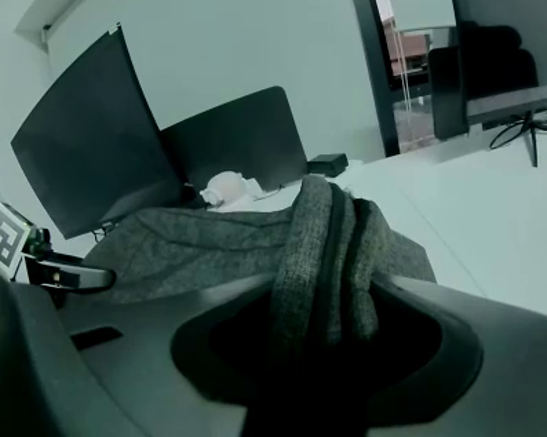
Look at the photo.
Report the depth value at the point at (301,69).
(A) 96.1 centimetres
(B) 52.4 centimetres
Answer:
B
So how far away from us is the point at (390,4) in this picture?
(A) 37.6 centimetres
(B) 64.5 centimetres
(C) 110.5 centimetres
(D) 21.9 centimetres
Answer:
A
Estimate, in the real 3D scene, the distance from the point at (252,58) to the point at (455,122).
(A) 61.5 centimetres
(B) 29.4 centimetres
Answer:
A
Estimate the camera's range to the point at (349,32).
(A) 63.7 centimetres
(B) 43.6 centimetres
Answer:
B
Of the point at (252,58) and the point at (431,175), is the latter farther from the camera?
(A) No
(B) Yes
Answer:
A
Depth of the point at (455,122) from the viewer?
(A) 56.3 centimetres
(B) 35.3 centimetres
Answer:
B
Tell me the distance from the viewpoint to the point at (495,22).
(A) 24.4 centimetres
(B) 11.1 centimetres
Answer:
B
